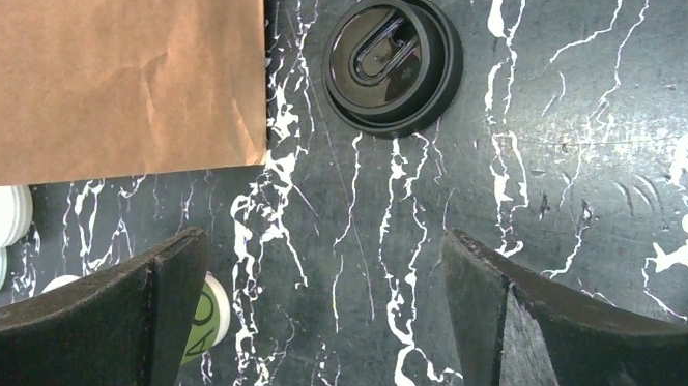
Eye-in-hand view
Q: How far forward must the end effector still travel before its fingertips come level with the brown paper bag @ (86, 32)?
[a] 6.9 cm
[b] 11.3 cm
[c] 30.2 cm
[d] 18.5 cm
A: b
Q: The brown paper bag @ (86, 32) left of the gripper?
[a] No
[b] Yes
A: b
Q: Can you confirm the black lid lies to the right of the end effector?
[a] Yes
[b] No
A: a
